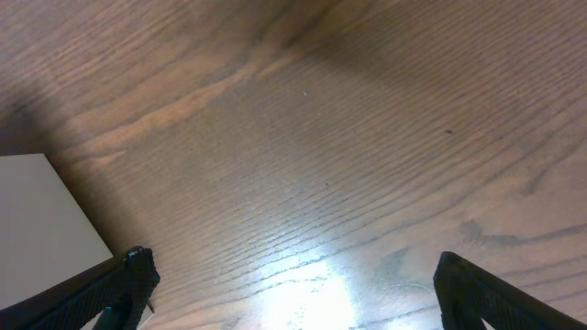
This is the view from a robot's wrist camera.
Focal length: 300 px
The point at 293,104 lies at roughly 24.6 cm from the camera.
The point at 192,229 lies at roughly 26.8 cm from the camera.
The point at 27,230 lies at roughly 22.3 cm from the camera.
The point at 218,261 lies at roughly 26.8 cm from the camera.
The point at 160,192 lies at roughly 26.8 cm from the camera.
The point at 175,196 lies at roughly 26.7 cm from the camera.
